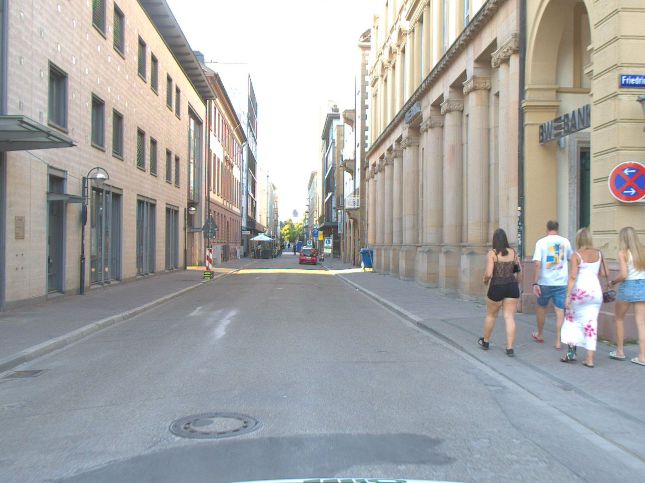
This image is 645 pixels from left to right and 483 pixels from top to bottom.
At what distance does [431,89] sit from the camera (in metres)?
23.6

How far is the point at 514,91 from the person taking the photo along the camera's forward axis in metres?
14.5

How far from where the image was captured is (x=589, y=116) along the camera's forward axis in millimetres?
11718

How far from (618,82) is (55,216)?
47.1 ft

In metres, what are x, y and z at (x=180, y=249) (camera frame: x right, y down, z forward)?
(-7.92, 0.42, 36.23)

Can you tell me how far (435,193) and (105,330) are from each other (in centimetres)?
1426

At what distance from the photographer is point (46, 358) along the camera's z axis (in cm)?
939

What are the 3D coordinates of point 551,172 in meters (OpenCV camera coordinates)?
(4.94, -1.43, 14.06)

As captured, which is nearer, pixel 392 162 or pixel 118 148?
pixel 118 148

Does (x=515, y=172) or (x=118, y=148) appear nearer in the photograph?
(x=515, y=172)

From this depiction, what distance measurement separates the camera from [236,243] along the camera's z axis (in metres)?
70.3

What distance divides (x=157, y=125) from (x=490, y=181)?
17575mm

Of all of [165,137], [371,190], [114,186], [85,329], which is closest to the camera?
[85,329]

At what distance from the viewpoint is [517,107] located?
47.5 feet

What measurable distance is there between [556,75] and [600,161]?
401cm

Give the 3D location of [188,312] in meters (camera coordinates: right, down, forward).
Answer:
(-3.09, 1.56, 15.02)

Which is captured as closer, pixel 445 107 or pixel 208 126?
pixel 445 107

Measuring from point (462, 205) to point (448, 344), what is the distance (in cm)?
1172

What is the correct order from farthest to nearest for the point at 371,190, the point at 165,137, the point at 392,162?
the point at 371,190
the point at 392,162
the point at 165,137

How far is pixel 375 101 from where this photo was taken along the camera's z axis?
135 feet

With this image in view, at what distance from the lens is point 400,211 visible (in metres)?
31.8

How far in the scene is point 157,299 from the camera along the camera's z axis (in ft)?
60.3

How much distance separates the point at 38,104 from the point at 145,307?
5506 millimetres
